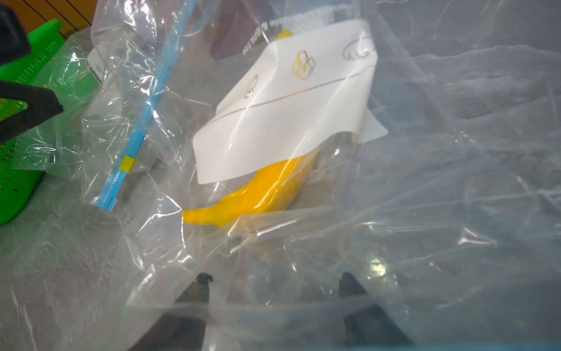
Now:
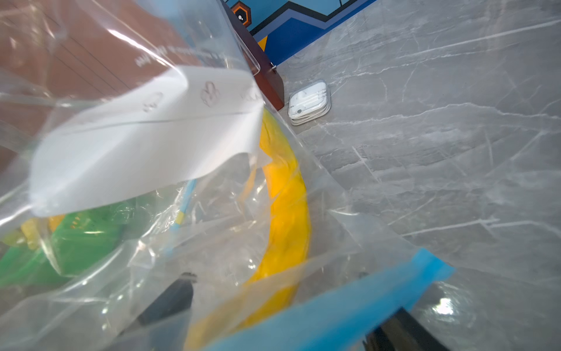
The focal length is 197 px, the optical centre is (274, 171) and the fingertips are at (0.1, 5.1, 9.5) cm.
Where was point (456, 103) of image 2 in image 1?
[507, 45]
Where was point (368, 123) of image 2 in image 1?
[388, 62]
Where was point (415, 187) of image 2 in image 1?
[452, 145]
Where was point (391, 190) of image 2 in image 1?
[420, 147]
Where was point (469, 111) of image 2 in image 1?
[525, 55]
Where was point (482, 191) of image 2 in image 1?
[544, 154]
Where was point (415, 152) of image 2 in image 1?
[452, 102]
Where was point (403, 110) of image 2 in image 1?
[436, 49]
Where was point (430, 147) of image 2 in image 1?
[473, 96]
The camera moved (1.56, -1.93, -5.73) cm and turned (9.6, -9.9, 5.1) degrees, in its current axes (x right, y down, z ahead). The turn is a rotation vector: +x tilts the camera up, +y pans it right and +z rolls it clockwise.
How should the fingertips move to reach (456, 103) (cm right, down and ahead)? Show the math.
Match in image 1: (507, 45)
Lens distortion: small
Without the rotation = (507, 45) rotated by (-9.6, 9.9, -5.1) degrees = (560, 40)
Disparity in x = 560 − 456 = 104 px
Pixels from centre = 560 − 274 = 286 px
Depth = (focal length × move right − pixels from centre × move ahead) / disparity = (197 × 1.56 − 286 × (-5.73)) / 104 = (307.32 − (-1638.78)) / 104 = 1946.1 / 104 = 18.7 cm
Right of the camera ≈ 17.4 cm
Down from the camera ≈ -6.0 cm
From the fingertips = (right, down, depth) − fingertips = (17.4, -6.0, 18.7) − (0.1, 5.1, 9.5) = (17.3, -11.1, 9.2) cm
Would closing now pinch that exact spot? no
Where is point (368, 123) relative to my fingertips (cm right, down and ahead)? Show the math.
Match in image 1: (388, 62)
Lens distortion: small
Without the rotation = (388, 62) rotated by (-9.6, 9.9, -5.1) degrees = (417, 81)
Disparity in x = 417 − 368 = 49 px
Pixels from centre = 417 − 274 = 143 px
Depth = (focal length × move right − pixels from centre × move ahead) / disparity = (197 × 1.56 − 143 × (-5.73)) / 49 = (307.32 − (-819.39)) / 49 = 1126.71 / 49 = 23.0 cm
Right of the camera ≈ 11.1 cm
Down from the camera ≈ -5.3 cm
From the fingertips = (right, down, depth) − fingertips = (11.1, -5.3, 23.0) − (0.1, 5.1, 9.5) = (11.0, -10.4, 13.5) cm
Would closing now pinch that exact spot? no
